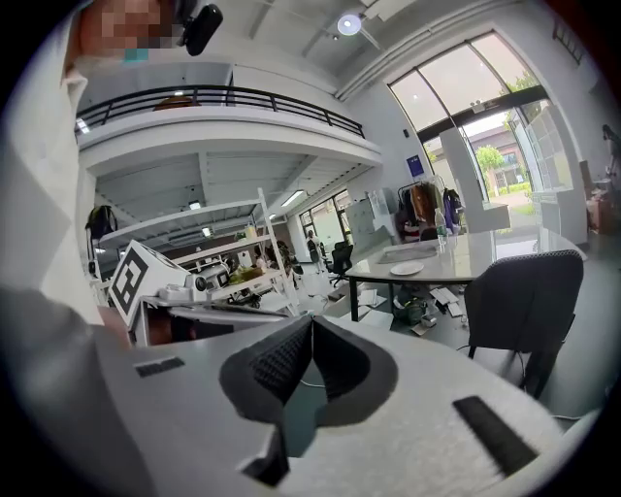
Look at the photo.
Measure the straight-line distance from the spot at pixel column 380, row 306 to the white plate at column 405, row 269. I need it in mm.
1159 millimetres
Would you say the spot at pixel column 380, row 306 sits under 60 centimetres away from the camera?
no
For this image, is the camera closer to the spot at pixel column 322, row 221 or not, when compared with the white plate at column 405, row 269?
no
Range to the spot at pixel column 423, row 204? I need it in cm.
256.0 centimetres
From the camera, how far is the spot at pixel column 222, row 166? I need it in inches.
84.9 inches
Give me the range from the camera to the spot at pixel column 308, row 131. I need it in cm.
202.9 centimetres
